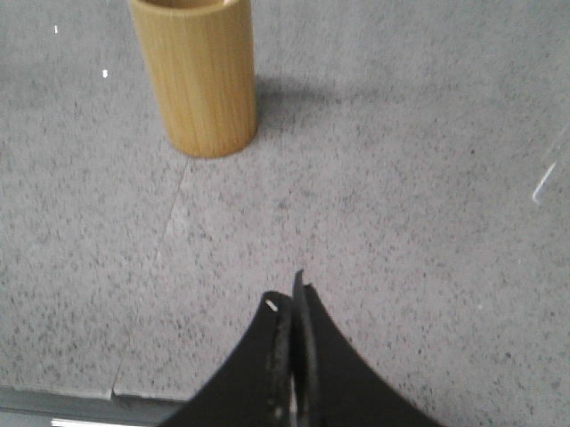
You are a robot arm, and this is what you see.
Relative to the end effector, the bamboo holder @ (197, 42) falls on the left.
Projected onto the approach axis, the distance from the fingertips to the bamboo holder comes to 200 mm.
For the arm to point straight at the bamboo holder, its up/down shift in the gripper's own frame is 68 mm up.
